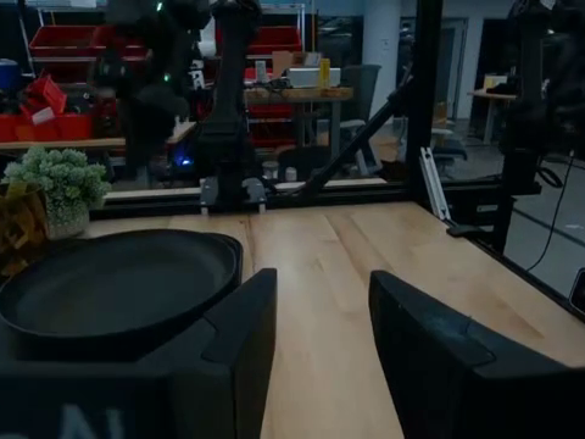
what depth is the spot at pixel (167, 349) at
Reply in plain English. Maybe 2.5 inches.
what depth is the spot at pixel (478, 343) at
Reply in plain English. Maybe 2.6 inches.
what depth is the spot at pixel (427, 256) at
Reply in plain English. Maybe 22.0 inches.
what depth is the spot at pixel (156, 76) at
Reply in plain English. Maybe 19.0 inches.
what depth is the spot at pixel (59, 70) at
Reply in plain English. Maybe 138.9 inches.
what depth is the spot at pixel (150, 265) at
Reply in plain English. Maybe 21.2 inches.
What depth does the camera see the spot at pixel (455, 98) at? Reply in plain English. Somewhere near 193.0 inches.
